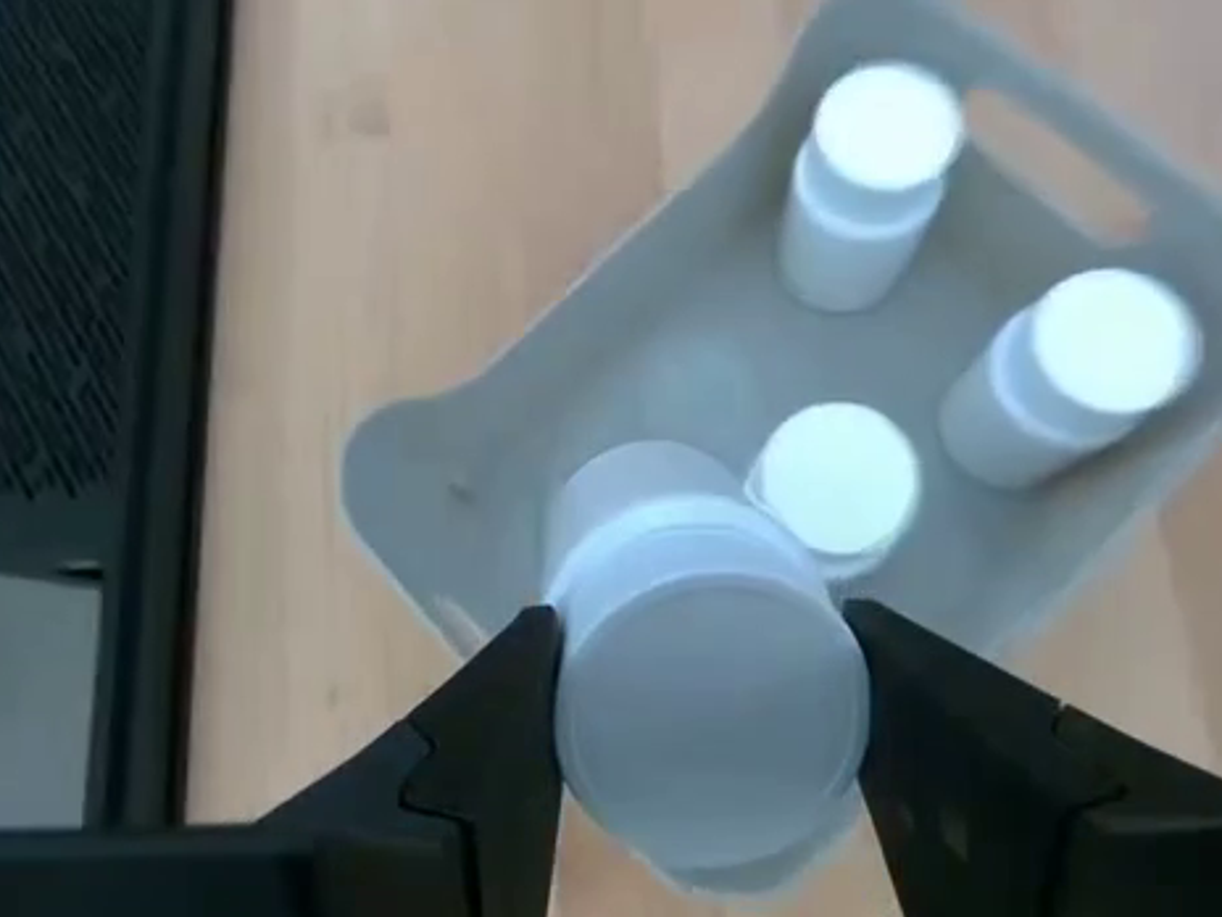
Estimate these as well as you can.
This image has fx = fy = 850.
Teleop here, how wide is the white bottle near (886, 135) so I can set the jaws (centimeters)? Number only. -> 3.7
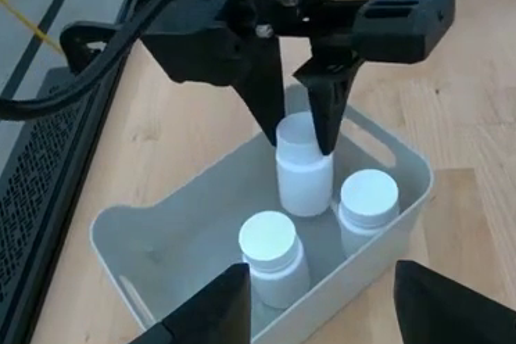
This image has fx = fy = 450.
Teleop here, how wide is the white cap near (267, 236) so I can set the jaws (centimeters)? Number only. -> 3.4
